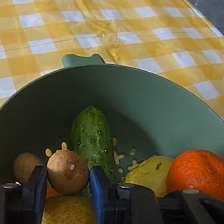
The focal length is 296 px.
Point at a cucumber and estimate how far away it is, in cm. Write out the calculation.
Pixel: (92, 136)
Edge pixels: (70, 146), (113, 142)
Size in the image = √((113 - 70)² + (146 - 142)²) = 43 px
Real size ≈ 3.3 cm
Distance = focal length · real size / size in the image = 296 · 3.3 / 43 = 22.7 cm
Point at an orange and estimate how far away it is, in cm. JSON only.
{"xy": [200, 170], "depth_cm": 16.0}
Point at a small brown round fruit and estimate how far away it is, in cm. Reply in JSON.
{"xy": [68, 170], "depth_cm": 14.6}
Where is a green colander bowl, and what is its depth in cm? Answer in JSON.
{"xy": [149, 93], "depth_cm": 24.0}
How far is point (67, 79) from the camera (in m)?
0.222
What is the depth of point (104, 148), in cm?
21.9
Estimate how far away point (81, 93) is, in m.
0.235
